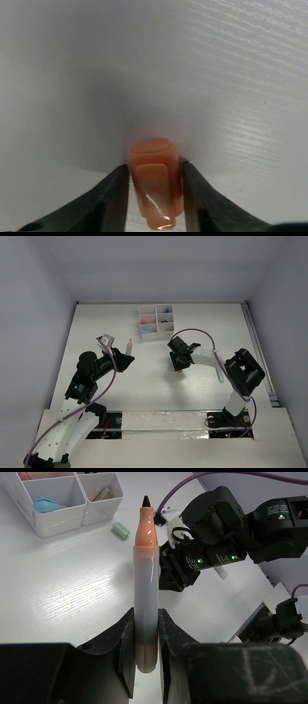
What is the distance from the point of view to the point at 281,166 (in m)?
0.147

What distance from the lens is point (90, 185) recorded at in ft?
0.514

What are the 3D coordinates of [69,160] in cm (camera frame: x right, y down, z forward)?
(-4.3, 2.3, 15.0)

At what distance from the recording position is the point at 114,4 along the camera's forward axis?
117mm

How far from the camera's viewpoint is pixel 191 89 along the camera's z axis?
13.1 centimetres

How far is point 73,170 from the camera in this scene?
0.153 metres

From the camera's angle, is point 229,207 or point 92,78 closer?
point 229,207

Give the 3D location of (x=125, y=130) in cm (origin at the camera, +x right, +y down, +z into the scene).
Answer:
(-1.4, 0.7, 14.1)

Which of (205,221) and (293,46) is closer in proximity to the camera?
(205,221)

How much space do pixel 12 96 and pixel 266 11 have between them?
0.380 feet

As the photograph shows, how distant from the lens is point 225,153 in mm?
145

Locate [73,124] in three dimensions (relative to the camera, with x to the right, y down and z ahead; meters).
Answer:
(-0.038, 0.004, 0.141)

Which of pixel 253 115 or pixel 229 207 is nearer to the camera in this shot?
pixel 229 207

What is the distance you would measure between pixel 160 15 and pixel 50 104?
0.210ft

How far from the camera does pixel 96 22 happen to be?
12.0 cm

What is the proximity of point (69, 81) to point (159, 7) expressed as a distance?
0.051 metres

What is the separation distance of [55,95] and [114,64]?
3.2 centimetres

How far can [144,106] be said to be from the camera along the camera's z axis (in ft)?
0.445

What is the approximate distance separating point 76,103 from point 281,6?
9.6 centimetres

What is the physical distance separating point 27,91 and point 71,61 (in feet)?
0.086

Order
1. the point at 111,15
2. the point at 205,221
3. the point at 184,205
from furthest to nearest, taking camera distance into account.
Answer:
the point at 184,205 → the point at 111,15 → the point at 205,221

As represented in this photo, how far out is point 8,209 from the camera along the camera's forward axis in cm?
16.6

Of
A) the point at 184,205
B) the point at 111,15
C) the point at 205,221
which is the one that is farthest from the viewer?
the point at 184,205
